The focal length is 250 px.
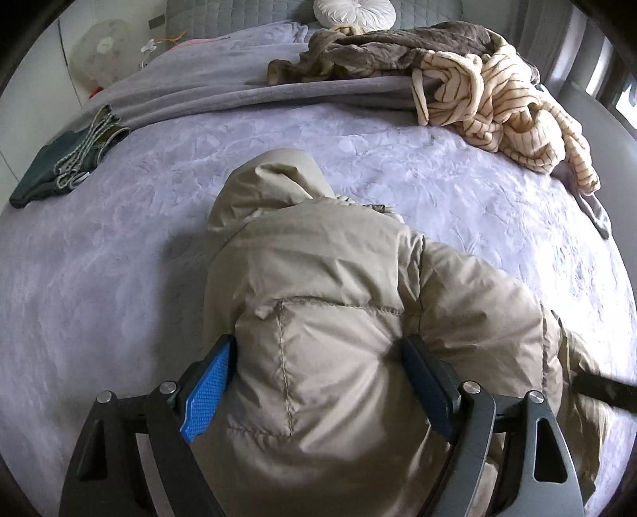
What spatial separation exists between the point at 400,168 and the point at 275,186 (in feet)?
0.688

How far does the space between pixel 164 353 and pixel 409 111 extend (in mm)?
533

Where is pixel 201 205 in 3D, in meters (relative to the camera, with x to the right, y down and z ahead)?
(-0.125, -0.069, 0.236)

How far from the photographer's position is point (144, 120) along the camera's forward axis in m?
0.349

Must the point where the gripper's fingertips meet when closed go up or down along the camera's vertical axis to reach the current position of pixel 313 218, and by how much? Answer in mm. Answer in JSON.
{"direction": "up", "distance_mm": 61}

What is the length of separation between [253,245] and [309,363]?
0.207ft

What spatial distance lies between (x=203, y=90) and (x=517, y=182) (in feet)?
2.038

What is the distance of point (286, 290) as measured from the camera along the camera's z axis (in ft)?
0.345

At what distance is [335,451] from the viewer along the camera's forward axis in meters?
0.081

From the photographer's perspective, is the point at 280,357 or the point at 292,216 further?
the point at 292,216

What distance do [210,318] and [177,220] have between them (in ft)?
0.495

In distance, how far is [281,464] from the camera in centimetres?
8.0

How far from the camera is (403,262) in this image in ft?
0.408

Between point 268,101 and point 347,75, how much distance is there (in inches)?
5.57

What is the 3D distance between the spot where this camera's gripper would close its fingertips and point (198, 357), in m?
0.107

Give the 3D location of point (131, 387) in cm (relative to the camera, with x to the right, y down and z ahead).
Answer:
(-15.9, 10.0, 14.8)

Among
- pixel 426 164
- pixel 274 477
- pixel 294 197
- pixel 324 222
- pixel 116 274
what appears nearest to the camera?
pixel 274 477

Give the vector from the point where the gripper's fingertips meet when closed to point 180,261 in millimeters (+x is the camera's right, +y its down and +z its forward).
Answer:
(-128, -43, 75)

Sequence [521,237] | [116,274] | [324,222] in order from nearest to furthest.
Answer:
[324,222] → [116,274] → [521,237]

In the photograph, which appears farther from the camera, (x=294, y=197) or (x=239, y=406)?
(x=294, y=197)

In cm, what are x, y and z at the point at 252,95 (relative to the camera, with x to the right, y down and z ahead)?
(-11.4, -29.8, 33.4)

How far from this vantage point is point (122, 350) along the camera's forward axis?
16.0 cm

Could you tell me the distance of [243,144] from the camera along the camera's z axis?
0.294 meters

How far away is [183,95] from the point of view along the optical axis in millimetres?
356

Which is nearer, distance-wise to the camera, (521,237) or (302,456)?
(302,456)

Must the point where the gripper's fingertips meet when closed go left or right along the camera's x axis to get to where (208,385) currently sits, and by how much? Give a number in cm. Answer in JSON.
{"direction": "left", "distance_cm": 4.1}

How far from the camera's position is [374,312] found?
11.2 cm
